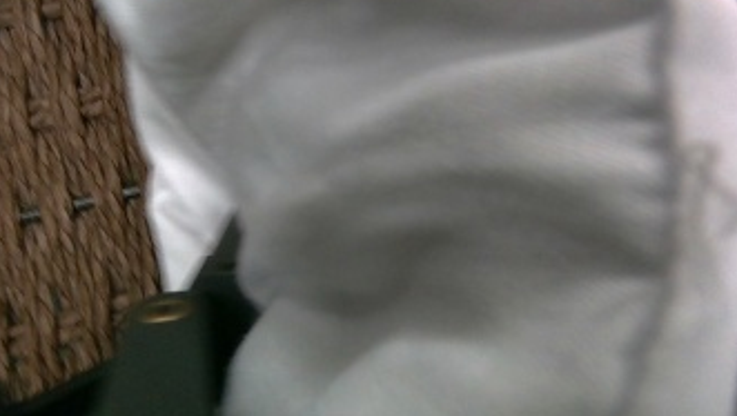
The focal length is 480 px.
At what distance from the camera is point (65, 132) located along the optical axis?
11.3 centimetres

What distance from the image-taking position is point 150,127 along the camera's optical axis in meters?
0.101

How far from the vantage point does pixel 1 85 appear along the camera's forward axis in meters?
0.110

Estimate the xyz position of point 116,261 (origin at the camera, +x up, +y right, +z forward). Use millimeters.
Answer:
(-13, -62, 115)

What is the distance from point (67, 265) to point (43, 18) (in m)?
0.062

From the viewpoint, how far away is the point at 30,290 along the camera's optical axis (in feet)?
0.361

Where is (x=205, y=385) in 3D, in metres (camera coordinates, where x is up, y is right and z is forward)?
(-0.023, -0.021, 0.060)

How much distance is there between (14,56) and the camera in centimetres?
11.1

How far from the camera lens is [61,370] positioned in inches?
4.33

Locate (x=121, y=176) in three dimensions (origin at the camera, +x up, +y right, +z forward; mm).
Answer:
(8, -61, 115)

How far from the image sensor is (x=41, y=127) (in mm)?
112

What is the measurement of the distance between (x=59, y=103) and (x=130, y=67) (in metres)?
0.020

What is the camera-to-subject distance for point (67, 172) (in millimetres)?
114

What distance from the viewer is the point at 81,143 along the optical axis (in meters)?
0.113

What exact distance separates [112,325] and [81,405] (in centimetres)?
5.6
